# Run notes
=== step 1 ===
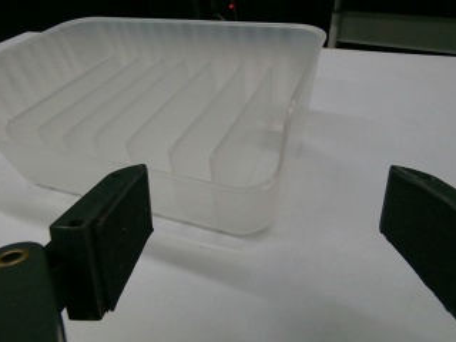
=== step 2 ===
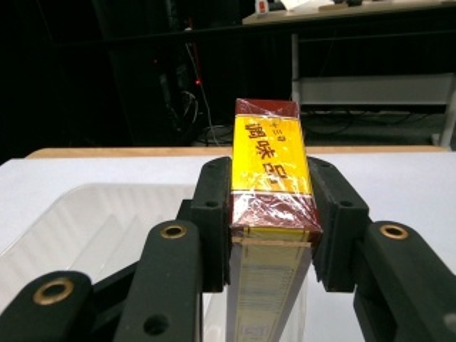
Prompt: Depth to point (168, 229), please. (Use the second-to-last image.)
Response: Approx. 21.3 centimetres.

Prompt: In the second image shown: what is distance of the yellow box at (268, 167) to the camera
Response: Approx. 8.5 centimetres.

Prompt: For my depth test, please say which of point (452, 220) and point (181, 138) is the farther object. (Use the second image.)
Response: Point (181, 138).

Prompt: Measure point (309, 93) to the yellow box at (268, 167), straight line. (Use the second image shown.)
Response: Approx. 165.1 centimetres.

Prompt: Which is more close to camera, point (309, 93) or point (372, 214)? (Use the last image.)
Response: Point (372, 214).

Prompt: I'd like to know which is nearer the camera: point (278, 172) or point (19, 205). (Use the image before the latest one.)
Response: Point (278, 172).

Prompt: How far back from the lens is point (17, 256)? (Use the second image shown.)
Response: Approx. 25.5 centimetres.

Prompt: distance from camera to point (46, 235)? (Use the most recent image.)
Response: Approx. 28.0 centimetres.

